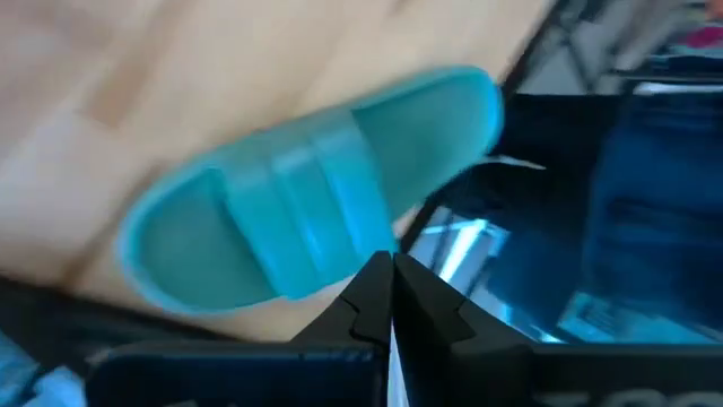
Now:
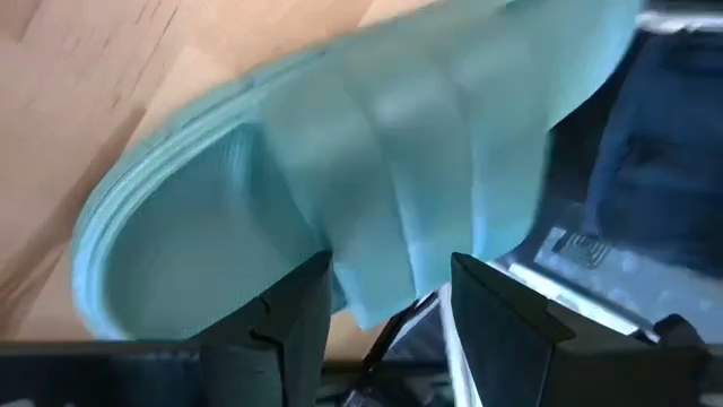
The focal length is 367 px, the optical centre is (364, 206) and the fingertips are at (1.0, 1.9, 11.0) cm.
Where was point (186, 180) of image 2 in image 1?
[179, 197]
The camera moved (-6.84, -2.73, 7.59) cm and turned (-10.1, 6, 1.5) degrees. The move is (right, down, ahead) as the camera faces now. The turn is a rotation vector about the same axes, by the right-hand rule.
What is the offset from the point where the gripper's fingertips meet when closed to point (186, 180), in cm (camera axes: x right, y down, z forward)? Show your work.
In image 1: (179, 197)
Lens distortion: small
Without the rotation = (179, 197) rotated by (10.1, -6, -1.5) degrees = (122, 134)
Shift in x = 122 - 186 = -64 px
Pixels from centre = 122 - 364 = -242 px
Depth = (focal length * move right - pixels from centre * move ahead) / shift = (367 * (-6.84) - (-242) * 7.59) / (-64) = (-2510.28 - (-1836.78)) / (-64) = -673.5 / (-64) = 10.5 cm
Right of the camera = (x - centre x) * depth / focal length = (186 - 364) * 10.5 / 367 = -5.1 cm
Down from the camera = (y - centre y) * depth / focal length = (180 - 206) * 10.5 / 367 = -0.7 cm
From the fingertips = (right, down, depth) - fingertips = (-5.1, -0.7, 10.5) - (1.0, 1.9, 11.0) = (-6.1, -2.6, -0.5) cm
Would the fingertips close on that exact spot? no
